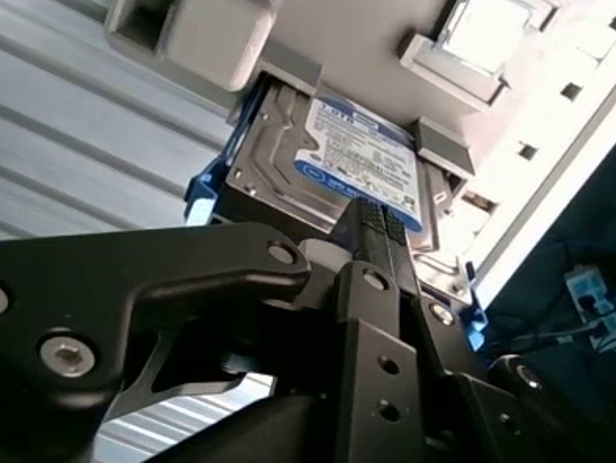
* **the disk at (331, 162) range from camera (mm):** 263
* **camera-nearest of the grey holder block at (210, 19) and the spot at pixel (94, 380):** spot at pixel (94, 380)
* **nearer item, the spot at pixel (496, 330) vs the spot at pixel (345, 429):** spot at pixel (345, 429)
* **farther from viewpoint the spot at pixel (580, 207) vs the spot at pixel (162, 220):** spot at pixel (580, 207)
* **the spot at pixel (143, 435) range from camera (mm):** 505
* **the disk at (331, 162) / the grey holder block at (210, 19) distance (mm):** 84
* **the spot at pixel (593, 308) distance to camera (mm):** 1326
